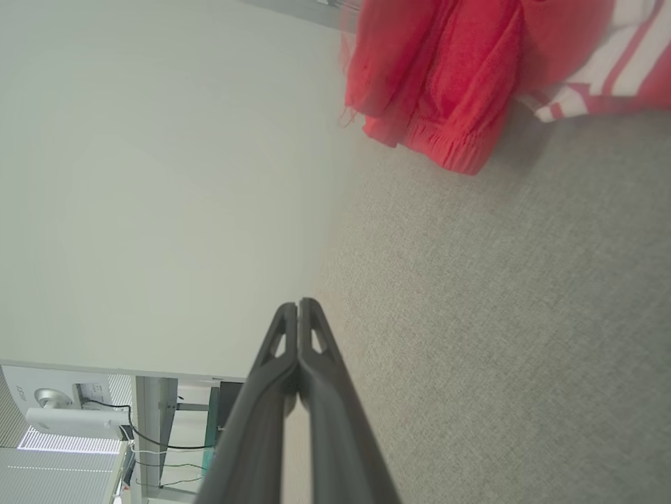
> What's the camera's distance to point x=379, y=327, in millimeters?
279 mm
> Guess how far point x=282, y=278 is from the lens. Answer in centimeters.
92.1 cm
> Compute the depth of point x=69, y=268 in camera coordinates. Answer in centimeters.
76.2 cm
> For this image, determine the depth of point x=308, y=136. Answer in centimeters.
76.7 cm
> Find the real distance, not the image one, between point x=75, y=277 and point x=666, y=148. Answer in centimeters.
99.9 cm
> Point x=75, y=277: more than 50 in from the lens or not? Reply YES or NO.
NO
